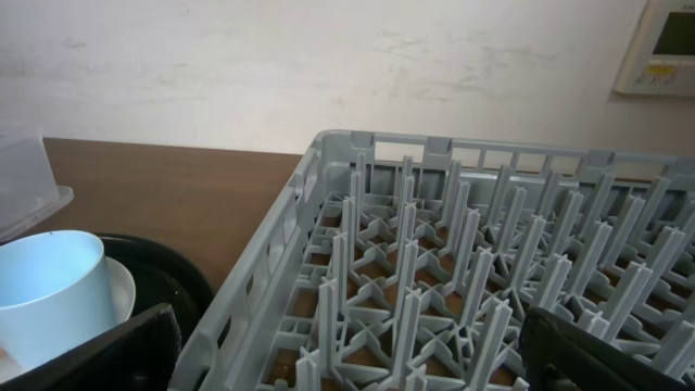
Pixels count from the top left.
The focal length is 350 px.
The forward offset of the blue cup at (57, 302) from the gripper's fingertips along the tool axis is 91 mm.
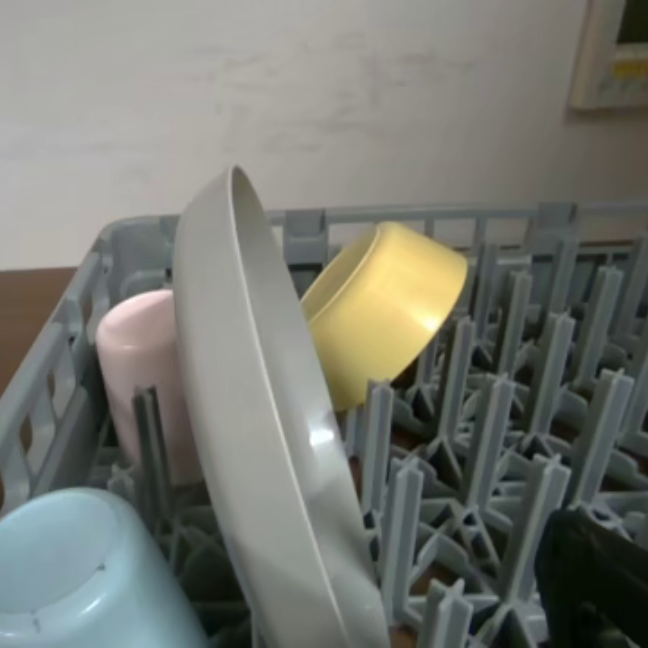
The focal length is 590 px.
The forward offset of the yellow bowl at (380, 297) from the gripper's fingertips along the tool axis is 206 mm.
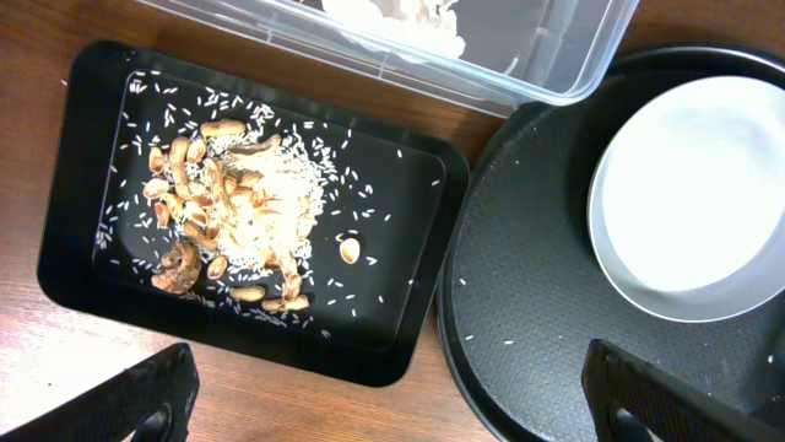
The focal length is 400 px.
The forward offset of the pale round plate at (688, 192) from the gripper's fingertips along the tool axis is 224 mm.
